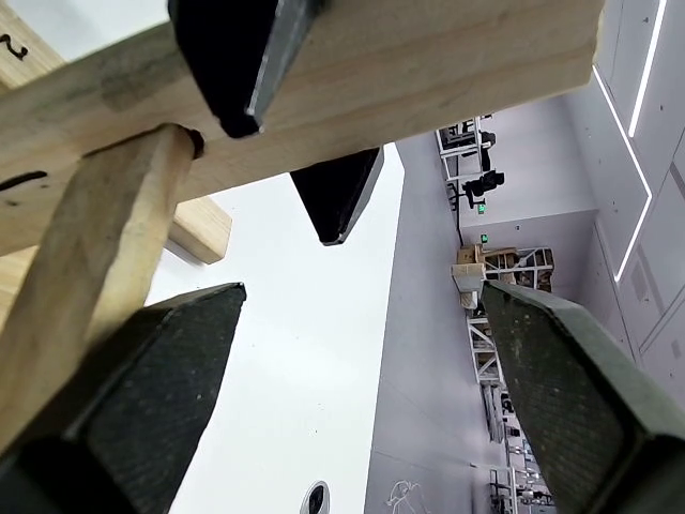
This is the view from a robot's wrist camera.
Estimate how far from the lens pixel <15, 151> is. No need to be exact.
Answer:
roughly 3 in
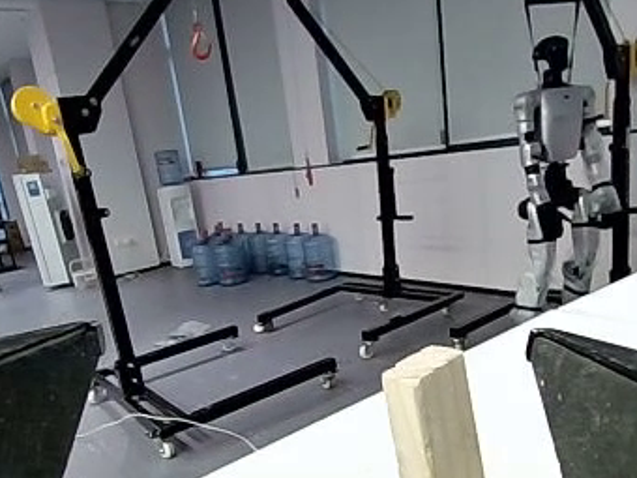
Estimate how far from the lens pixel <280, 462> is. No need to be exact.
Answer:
roughly 24 in
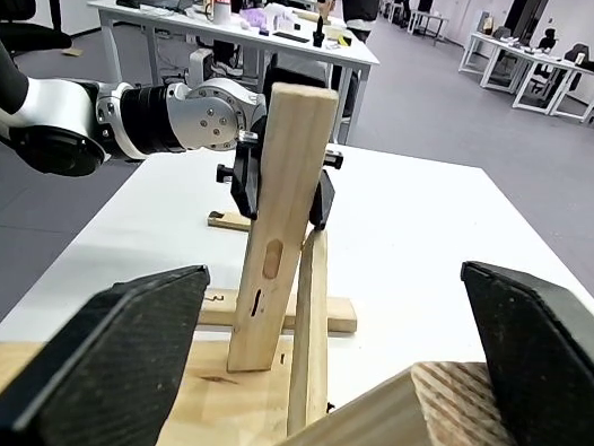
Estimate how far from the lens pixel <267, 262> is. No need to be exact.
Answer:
roughly 10 in
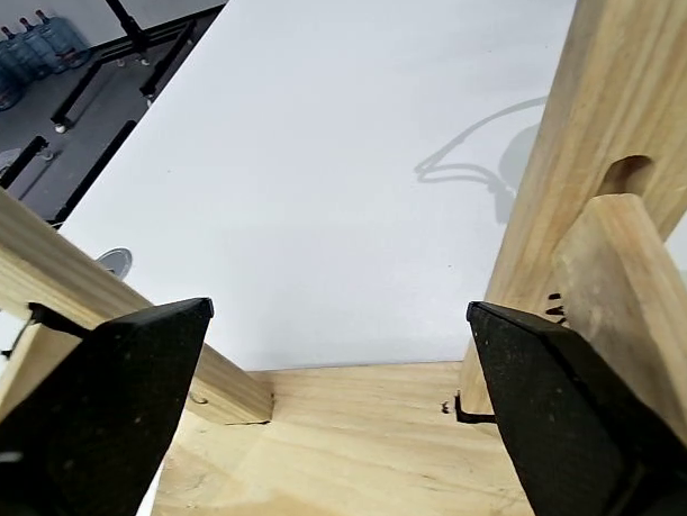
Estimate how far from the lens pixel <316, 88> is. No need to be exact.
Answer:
roughly 17 in
